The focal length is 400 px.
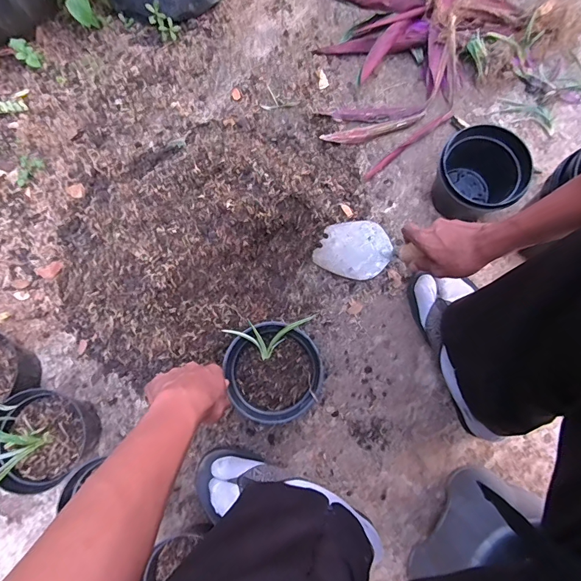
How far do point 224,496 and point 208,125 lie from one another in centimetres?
61.4

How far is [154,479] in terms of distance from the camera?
0.281 m

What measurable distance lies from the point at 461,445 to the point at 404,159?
19.30 inches

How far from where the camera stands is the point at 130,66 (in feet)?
2.420

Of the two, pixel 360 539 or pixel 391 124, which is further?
pixel 391 124

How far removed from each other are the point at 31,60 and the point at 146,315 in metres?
0.550

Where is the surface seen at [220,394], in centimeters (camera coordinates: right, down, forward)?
(-8.0, 11.8, 44.9)

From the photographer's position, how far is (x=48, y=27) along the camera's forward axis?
75.6 centimetres

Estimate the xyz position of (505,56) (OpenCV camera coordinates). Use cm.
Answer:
(37.9, -41.3, 69.9)

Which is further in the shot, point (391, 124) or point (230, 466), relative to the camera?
point (391, 124)

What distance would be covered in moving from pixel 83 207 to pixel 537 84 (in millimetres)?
837

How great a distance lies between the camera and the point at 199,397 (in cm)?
40.1

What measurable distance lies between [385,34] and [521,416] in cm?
65.8

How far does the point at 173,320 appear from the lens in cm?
59.0

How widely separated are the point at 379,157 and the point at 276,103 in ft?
0.705

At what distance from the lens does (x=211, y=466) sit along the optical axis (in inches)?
22.94

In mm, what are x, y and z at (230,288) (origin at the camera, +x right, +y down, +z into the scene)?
(-94, -3, 620)

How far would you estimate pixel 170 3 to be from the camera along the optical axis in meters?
0.712

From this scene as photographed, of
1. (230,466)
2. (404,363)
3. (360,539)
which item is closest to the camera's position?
(360,539)

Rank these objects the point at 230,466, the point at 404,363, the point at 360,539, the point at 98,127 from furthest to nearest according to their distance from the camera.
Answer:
the point at 98,127 → the point at 404,363 → the point at 230,466 → the point at 360,539

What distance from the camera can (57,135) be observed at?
716mm

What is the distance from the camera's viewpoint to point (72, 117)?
28.43 inches

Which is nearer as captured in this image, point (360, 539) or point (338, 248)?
point (360, 539)
